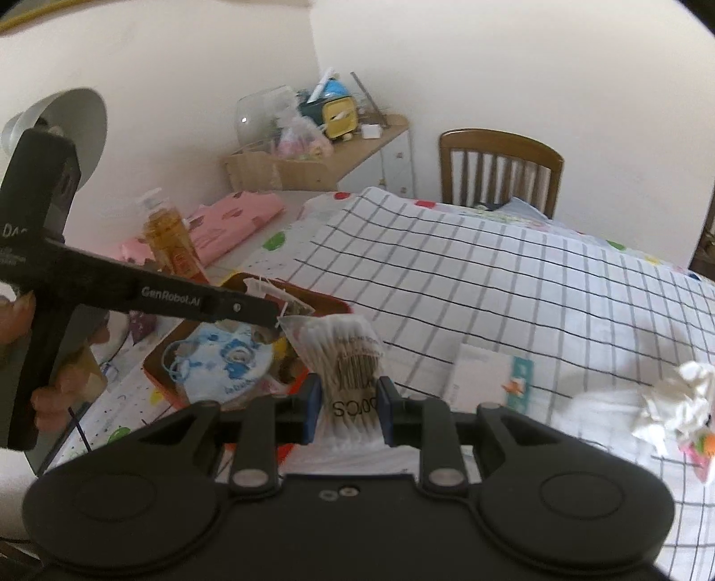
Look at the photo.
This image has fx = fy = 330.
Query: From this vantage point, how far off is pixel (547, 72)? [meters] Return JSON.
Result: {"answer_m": 0.751}
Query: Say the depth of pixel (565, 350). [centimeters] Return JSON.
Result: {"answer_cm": 33.0}
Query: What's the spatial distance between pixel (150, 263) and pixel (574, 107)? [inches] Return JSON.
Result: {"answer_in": 51.9}
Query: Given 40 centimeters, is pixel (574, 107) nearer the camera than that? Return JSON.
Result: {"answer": false}
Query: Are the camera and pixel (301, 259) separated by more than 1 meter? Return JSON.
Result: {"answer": false}
